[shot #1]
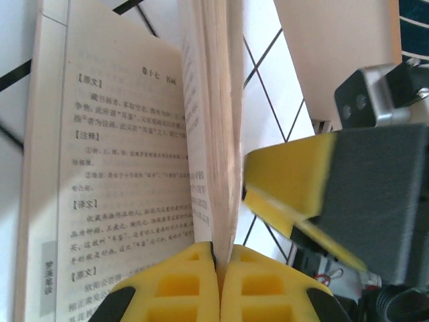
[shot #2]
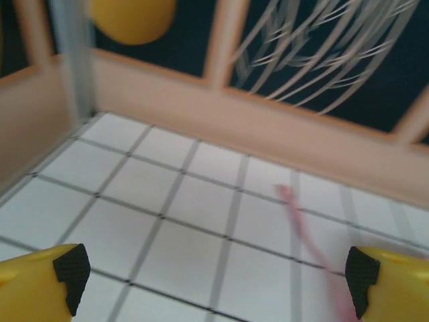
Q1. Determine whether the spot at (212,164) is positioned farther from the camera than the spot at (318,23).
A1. yep

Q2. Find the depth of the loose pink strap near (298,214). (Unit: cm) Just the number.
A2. 43.6

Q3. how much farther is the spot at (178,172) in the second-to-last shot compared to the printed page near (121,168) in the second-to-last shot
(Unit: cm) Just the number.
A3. 3.3

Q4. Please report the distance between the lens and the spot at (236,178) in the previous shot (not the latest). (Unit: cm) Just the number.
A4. 8.0

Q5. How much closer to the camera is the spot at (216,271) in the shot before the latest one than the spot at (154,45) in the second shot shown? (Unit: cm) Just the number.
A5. 38.8

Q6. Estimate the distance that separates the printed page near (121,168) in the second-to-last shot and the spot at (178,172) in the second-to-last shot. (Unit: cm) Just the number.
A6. 4.3

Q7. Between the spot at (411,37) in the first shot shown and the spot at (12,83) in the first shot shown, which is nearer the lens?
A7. spot at (12,83) in the first shot shown

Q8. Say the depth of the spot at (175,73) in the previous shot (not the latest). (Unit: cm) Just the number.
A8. 17.6

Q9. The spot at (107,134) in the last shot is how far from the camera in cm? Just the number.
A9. 49.0

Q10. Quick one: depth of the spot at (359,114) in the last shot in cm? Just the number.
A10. 45.8

